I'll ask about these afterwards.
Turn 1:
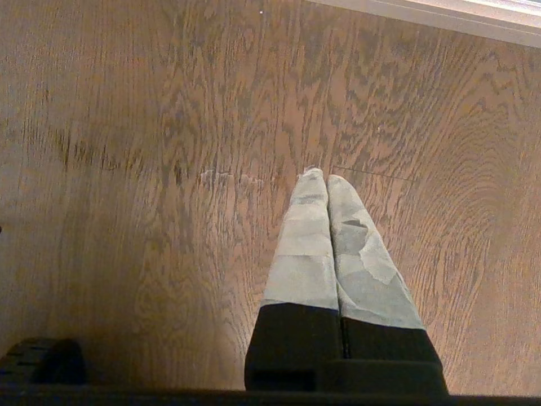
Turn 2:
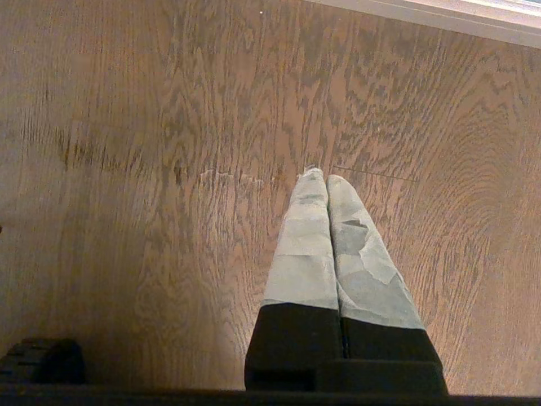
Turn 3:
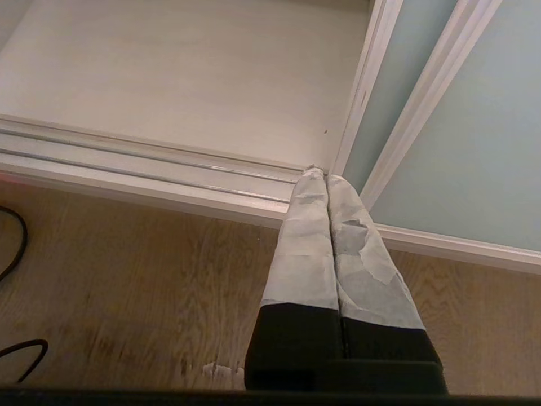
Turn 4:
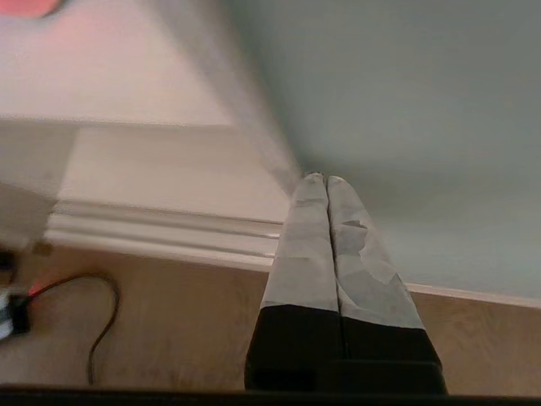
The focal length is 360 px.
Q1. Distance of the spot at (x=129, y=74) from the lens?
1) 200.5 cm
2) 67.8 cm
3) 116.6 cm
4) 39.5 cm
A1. 4

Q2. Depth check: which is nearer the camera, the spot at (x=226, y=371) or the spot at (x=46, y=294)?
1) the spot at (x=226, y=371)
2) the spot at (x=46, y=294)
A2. 1

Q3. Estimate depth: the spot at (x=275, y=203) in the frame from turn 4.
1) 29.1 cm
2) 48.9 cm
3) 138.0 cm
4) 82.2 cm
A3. 4

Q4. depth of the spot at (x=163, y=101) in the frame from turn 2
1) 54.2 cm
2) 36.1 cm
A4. 1

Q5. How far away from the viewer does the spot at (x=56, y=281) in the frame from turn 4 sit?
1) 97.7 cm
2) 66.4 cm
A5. 1

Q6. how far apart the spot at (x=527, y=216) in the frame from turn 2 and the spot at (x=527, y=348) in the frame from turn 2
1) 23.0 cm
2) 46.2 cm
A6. 1

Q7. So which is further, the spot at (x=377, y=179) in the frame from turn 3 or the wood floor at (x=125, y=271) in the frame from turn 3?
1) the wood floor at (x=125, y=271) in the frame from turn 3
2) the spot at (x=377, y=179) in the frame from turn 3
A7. 1

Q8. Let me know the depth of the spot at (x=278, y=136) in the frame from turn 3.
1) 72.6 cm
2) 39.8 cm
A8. 1

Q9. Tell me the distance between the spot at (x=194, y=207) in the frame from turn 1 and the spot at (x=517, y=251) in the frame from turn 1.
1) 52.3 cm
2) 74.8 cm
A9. 1

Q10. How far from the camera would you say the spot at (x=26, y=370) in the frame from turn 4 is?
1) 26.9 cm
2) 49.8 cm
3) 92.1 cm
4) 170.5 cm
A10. 3

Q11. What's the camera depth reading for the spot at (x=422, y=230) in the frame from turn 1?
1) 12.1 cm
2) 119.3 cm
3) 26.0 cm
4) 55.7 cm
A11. 4

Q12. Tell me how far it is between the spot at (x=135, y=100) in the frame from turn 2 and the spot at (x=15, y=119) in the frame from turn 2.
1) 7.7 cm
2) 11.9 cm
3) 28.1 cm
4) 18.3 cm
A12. 4

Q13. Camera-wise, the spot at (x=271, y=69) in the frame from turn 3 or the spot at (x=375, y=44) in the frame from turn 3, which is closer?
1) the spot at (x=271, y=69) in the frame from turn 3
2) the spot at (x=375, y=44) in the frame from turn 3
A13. 2

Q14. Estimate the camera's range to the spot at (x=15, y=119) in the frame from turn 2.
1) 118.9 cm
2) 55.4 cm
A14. 2

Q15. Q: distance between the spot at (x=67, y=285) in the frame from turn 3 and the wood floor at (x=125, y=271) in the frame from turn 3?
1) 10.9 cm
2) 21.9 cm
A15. 1

